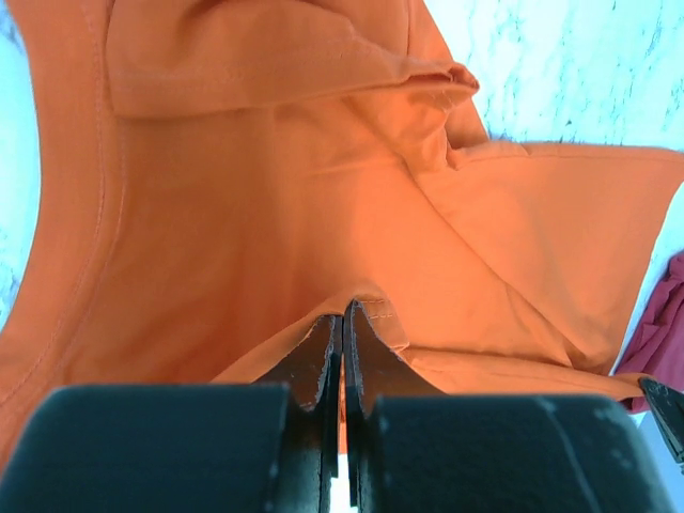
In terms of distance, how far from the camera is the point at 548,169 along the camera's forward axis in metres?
0.317

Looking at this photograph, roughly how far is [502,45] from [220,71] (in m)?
0.184

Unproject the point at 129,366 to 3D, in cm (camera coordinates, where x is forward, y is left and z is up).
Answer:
(19.9, 10.5, -5.2)

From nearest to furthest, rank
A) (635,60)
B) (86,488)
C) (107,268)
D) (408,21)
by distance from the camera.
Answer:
(86,488)
(107,268)
(408,21)
(635,60)

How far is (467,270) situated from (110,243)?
0.233 m

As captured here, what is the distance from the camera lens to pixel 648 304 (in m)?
0.523

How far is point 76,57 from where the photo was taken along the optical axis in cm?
15.0

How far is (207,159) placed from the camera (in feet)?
0.622

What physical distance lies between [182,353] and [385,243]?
0.437 ft

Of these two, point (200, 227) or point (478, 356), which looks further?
point (478, 356)

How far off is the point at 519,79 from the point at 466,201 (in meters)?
0.092

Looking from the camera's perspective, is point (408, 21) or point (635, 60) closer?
point (408, 21)

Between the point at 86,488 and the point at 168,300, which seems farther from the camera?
the point at 168,300

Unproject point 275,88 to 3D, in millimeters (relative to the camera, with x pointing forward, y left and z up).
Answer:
(166, 29, 68)

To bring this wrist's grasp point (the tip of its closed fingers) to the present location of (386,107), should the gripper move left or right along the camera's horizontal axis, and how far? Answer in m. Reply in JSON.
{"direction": "right", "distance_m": 0.019}

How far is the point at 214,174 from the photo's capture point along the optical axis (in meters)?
0.194

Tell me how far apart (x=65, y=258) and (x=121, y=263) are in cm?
2.2

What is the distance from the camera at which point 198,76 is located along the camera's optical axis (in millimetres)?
163

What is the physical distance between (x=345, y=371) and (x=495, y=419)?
0.192 ft

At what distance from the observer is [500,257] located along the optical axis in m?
0.316

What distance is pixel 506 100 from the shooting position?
277 mm

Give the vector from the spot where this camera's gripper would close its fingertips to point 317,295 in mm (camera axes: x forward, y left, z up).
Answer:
(99, 16, -3)

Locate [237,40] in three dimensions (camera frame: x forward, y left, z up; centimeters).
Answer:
(16.4, 4.4, 8.6)

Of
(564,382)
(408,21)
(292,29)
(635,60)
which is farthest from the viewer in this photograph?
(564,382)

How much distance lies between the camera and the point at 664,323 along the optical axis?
520mm

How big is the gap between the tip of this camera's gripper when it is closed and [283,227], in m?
0.086

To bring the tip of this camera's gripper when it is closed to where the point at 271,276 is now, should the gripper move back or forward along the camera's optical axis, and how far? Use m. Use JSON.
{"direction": "forward", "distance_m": 0.077}
